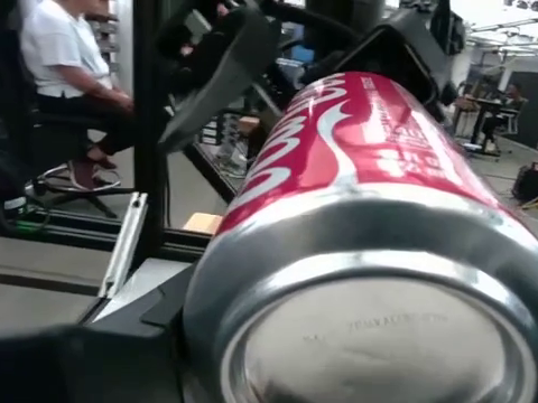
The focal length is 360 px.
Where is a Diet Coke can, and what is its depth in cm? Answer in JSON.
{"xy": [377, 296], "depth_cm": 5.7}
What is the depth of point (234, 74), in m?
0.181
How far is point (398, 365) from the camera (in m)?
0.065
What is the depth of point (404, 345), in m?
0.062
